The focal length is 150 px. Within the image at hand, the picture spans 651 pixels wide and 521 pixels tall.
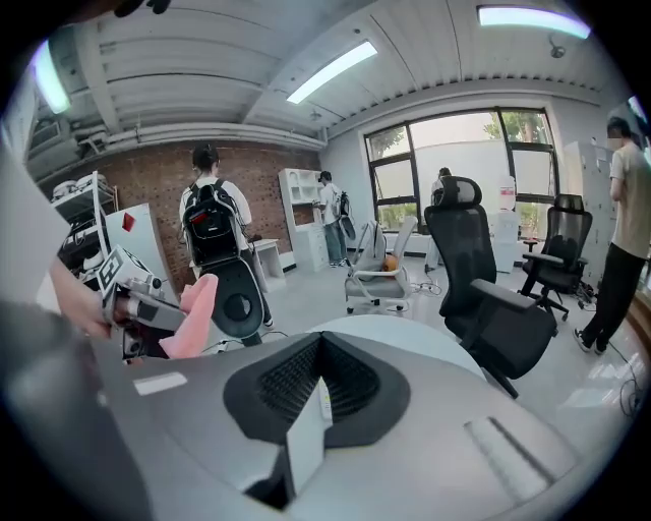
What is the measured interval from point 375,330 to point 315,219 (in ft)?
10.301

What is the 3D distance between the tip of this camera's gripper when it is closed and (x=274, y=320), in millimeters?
1672

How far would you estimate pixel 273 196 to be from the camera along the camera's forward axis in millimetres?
2724

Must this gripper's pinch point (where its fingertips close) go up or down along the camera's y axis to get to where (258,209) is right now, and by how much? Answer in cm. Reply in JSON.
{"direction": "up", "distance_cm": 91.6}

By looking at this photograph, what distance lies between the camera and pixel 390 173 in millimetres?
2771

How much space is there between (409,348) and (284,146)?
364.0 cm

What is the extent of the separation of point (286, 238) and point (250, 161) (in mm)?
1602

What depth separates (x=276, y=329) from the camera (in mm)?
1406

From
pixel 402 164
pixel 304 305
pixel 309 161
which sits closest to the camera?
pixel 304 305

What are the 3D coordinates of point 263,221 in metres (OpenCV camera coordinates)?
(-1.109, -0.657, 2.651)

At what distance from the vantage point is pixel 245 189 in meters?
2.340

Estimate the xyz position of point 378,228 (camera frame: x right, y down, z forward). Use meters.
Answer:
(0.373, -0.199, 1.016)

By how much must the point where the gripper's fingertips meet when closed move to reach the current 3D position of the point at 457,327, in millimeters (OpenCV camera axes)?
(614, 267, 431)

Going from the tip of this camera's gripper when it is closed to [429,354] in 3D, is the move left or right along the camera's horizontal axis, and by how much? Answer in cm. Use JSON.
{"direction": "right", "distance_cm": 24.4}

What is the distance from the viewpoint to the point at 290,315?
5.257 ft

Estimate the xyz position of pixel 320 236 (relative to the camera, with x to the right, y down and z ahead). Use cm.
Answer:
(-7.2, -38.0, 278.4)

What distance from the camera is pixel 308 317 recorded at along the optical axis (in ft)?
4.990

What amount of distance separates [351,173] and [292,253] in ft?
7.006

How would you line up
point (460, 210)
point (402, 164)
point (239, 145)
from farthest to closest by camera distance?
1. point (402, 164)
2. point (239, 145)
3. point (460, 210)

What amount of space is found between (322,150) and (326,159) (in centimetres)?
26.2

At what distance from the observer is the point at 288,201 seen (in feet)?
9.144

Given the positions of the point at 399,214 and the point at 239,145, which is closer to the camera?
the point at 239,145

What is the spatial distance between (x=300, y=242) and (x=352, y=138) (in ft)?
8.020

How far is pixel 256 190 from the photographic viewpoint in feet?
8.156

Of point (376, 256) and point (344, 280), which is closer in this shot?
point (376, 256)

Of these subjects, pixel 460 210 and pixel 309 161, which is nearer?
pixel 460 210

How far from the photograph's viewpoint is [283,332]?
1.351 metres
